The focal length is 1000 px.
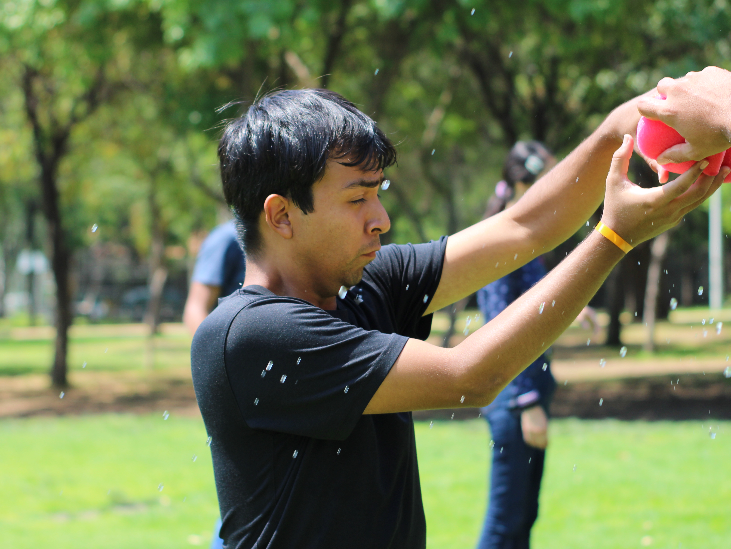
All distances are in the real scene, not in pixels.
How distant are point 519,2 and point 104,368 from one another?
16.3 m

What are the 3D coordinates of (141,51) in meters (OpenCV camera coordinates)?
(-3.50, -3.48, 15.75)

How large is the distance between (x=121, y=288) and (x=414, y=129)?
41.6 meters

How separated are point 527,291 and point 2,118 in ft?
74.9

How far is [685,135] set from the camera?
1983 mm

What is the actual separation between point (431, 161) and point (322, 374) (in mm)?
21554

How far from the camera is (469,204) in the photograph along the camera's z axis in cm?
2969

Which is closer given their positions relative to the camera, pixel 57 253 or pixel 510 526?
pixel 510 526

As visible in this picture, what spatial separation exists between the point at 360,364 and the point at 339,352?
0.17 ft

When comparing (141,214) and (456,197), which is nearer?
(456,197)

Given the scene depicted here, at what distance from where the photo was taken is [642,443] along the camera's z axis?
1180 cm

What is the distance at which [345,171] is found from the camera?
7.61 ft

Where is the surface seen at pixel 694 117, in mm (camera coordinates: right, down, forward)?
(650, -310, 1948)

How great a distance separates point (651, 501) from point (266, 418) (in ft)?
23.1

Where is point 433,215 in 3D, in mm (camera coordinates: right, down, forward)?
(2341, -2027, 34097)

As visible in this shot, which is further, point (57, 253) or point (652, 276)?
point (652, 276)

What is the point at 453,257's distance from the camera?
281 centimetres

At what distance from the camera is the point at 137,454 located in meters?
12.2

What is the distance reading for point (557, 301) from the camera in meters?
2.05

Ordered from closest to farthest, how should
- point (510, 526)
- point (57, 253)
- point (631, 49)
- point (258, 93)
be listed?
1. point (258, 93)
2. point (510, 526)
3. point (631, 49)
4. point (57, 253)

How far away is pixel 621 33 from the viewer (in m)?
15.0

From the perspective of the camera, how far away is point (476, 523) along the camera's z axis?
26.3 feet

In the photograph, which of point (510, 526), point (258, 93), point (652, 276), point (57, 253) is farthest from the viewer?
point (652, 276)
